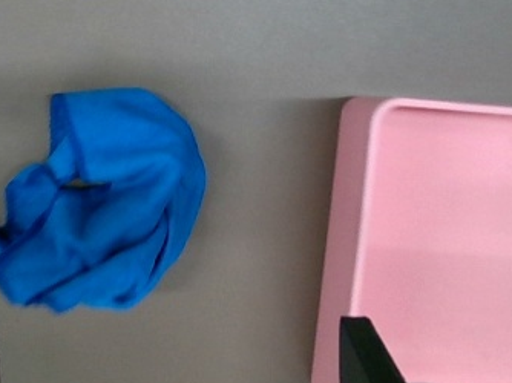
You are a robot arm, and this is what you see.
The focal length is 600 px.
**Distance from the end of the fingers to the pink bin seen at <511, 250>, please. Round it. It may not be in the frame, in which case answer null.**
about 13 inches

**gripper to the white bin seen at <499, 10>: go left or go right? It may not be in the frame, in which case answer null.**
null

